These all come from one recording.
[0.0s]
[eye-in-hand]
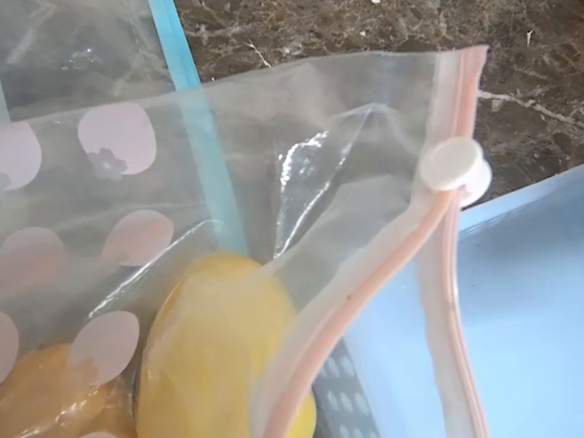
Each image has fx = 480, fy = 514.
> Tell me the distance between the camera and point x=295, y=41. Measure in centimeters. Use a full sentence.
The camera sees point x=295, y=41 at a depth of 30.7 cm.
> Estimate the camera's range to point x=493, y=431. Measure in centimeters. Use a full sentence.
From the lens, point x=493, y=431 is about 27.3 cm away.
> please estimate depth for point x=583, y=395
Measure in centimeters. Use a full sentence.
Seen from the camera, point x=583, y=395 lies at a depth of 30.2 cm.
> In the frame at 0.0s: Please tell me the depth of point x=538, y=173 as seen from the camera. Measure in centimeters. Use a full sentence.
The scene depth at point x=538, y=173 is 34.8 cm.
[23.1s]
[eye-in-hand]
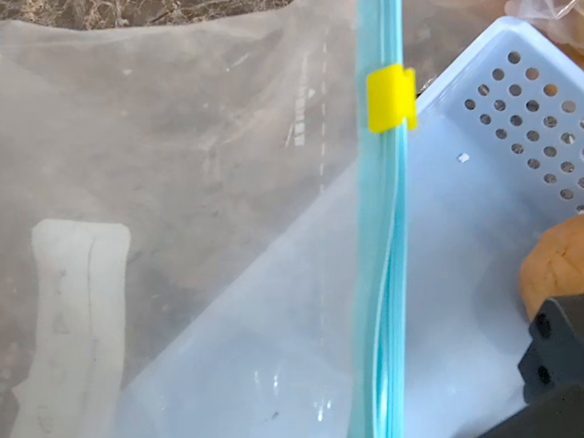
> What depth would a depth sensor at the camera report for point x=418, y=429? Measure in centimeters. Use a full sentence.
Point x=418, y=429 is at a depth of 28.2 cm.
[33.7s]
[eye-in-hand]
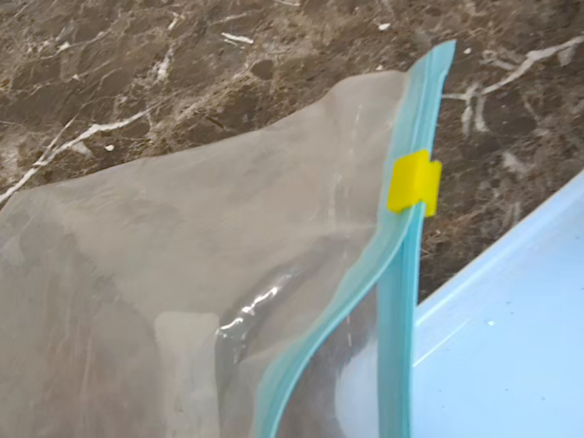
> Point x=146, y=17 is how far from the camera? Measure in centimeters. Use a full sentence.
Judging by eye, point x=146, y=17 is 37.2 cm from the camera.
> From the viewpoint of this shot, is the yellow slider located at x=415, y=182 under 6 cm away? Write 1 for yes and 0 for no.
0
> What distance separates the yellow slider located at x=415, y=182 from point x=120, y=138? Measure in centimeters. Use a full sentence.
The yellow slider located at x=415, y=182 and point x=120, y=138 sit about 27.0 cm from each other.
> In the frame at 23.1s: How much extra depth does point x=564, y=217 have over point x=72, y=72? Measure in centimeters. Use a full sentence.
Seen from the camera, point x=564, y=217 lies further off than point x=72, y=72 by about 5.4 cm.
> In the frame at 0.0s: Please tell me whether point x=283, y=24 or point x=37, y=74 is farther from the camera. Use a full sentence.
Of point x=283, y=24 and point x=37, y=74, the camera is farther from point x=283, y=24.
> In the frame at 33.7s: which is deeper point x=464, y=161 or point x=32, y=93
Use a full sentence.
Seen from the camera, of point x=464, y=161 and point x=32, y=93 the further one is point x=32, y=93.
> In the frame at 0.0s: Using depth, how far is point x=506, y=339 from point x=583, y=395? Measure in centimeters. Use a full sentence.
Point x=506, y=339 and point x=583, y=395 sit about 6.0 cm from each other.
